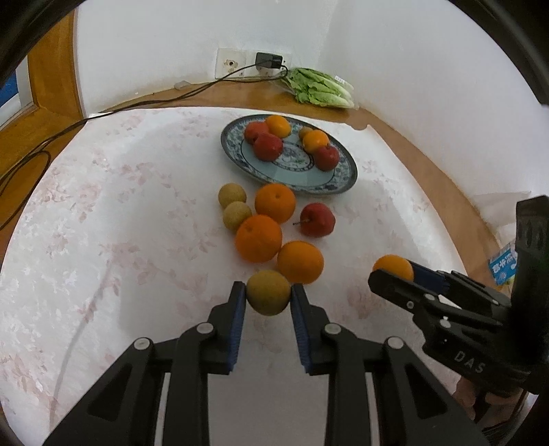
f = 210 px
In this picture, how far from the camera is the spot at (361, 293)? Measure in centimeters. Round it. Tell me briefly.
The spot at (361, 293) has a depth from the camera of 17 cm.

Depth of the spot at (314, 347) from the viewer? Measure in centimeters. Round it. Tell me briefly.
The depth of the spot at (314, 347) is 7 cm.

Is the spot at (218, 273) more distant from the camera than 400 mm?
no

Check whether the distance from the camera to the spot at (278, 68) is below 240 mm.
no

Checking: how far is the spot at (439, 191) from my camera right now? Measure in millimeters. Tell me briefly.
The range from the camera to the spot at (439, 191) is 360 mm.

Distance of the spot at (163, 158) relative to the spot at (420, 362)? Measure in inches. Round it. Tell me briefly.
The estimated distance from the spot at (163, 158) to the spot at (420, 362) is 11 in.

